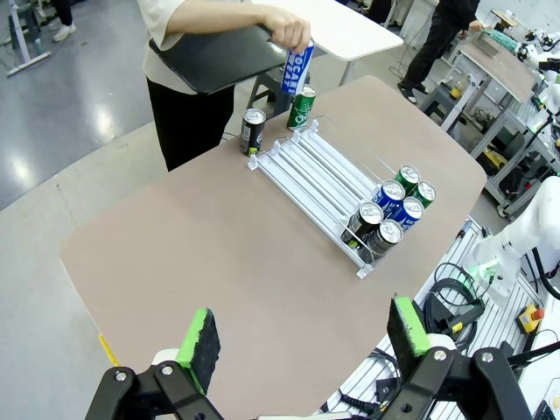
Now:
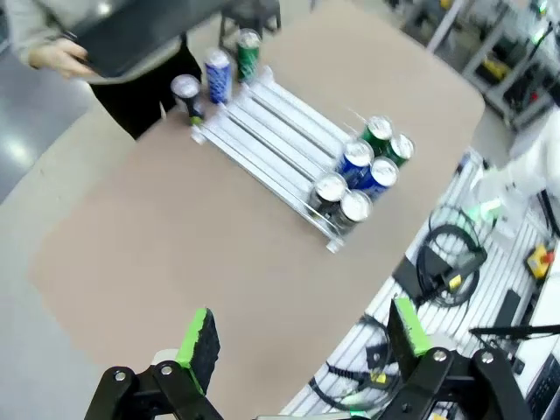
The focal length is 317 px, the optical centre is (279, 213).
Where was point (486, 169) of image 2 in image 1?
[484, 236]
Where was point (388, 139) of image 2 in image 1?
[416, 183]
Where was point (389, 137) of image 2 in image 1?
[417, 182]
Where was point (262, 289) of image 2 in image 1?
[296, 301]
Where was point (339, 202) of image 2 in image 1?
[378, 226]
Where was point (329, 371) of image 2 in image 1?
[341, 400]
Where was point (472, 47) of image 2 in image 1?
[474, 139]
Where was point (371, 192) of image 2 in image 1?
[402, 223]
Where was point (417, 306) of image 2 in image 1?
hidden
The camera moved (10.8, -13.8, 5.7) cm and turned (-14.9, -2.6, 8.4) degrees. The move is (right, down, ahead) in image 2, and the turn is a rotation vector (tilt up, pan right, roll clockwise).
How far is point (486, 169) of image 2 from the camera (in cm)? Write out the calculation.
Match in image 1: (484, 236)
Lens distortion: too large to triangulate
Estimated depth ≈ 86.8 cm
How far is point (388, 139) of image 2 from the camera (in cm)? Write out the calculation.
Match in image 1: (416, 183)
Lens distortion: too large to triangulate
Estimated depth ≈ 53.4 cm
